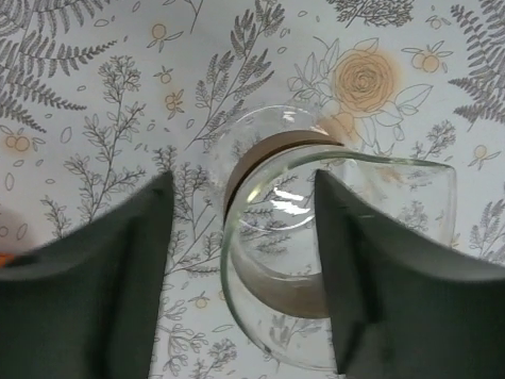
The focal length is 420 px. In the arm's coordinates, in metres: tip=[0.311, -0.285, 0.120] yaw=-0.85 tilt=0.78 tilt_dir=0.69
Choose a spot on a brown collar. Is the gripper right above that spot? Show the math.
Brown collar: at (270, 234)
Spot straight below the gripper: (240, 145)
Gap right in the image ≈ 0.019 m
Gap up in the image ≈ -0.058 m
Image right, in the arm's axes = (cos(yaw), sin(yaw)) = (cos(-0.85), sin(-0.85)) = (0.660, -0.751)
Image up, in the arm's axes = (-sin(yaw), cos(yaw)) = (0.751, 0.660)
Move = gap right · image right + gap up · image up = 0.019 · (0.660, -0.751) + (-0.058) · (0.751, 0.660) = (-0.031, -0.053) m
Goal = tip + move = (0.311, -0.285) + (-0.031, -0.053) = (0.280, -0.338) m
Length of the move = √((-0.031)² + (-0.053)²) = 0.061 m
Lined up (within 0.02 m)? 0.061 ≥ 0.02, so no
